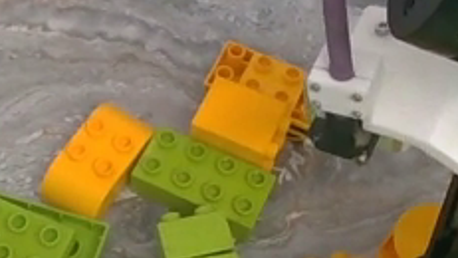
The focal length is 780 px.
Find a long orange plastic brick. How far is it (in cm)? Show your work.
Pixel: (86, 177)
Endpoints: (68, 209), (122, 112)
Apparent size = sqrt((122 - 68)^2 + (209 - 112)^2) = 111 px
True size: about 5.6 cm
Distance from the camera = focal length * true size / apparent size = 780 * 5.6 / 111 = 39.4 cm
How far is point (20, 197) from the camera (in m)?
0.39
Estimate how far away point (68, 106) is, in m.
0.41
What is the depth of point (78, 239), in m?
0.36
